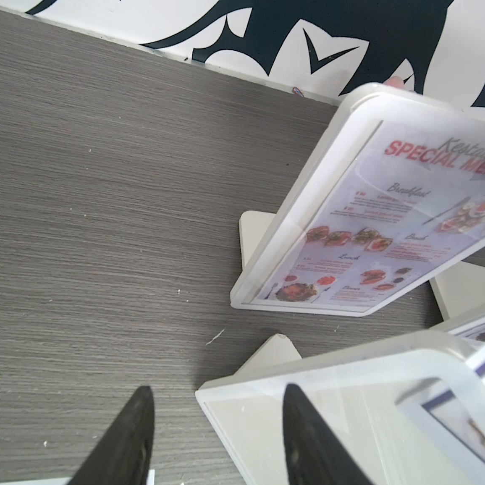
Input: What's the distance from the claw tips to the white menu holder near <355, 382>? [centimetres] A rough figure will do.
Output: 7 cm
Input: What's the distance from the claw tips to the SPECIAL MENU sheet near <428, 191>? [centimetres] A rough figure will do.
Output: 17 cm
